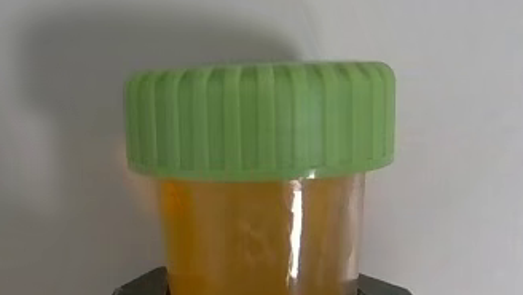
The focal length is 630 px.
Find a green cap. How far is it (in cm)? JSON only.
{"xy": [228, 121], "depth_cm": 7.1}
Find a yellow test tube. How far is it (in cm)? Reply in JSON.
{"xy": [257, 153], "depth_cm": 7.1}
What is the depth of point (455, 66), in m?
0.102
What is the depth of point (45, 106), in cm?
10.6
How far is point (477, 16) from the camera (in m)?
0.100
